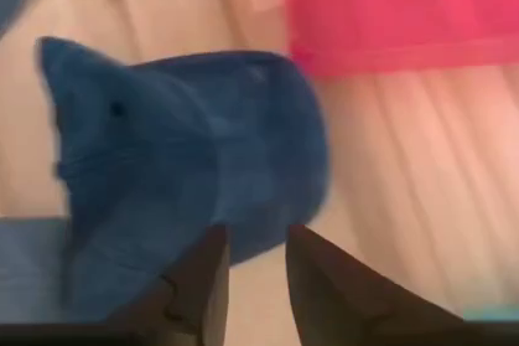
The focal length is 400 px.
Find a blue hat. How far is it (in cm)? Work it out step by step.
Position in the image: (193, 143)
Endpoints: (61, 179), (326, 146)
Size in pixels = √((326 − 61)² + (179 − 146)²) = 267 px
True size ≈ 18.2 cm
Depth = focal length × true size ÷ size in pixels = 400 × 18.2 ÷ 267 = 27.3 cm
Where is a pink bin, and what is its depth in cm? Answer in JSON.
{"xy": [400, 8], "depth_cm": 30.6}
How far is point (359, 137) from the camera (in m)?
0.298
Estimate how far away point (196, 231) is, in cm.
25.9
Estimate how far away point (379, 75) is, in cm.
30.2
